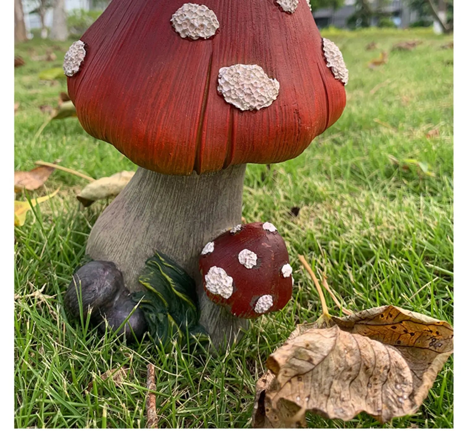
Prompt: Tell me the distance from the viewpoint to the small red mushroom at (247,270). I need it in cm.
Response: 36.0 cm

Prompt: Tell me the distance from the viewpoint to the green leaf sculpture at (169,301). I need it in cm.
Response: 39.0 cm

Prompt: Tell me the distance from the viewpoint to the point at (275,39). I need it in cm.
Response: 33.8 cm

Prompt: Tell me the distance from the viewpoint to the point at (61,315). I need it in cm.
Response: 38.9 cm

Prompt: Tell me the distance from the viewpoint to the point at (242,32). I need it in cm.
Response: 33.3 cm

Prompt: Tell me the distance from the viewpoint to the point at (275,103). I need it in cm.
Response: 33.1 cm

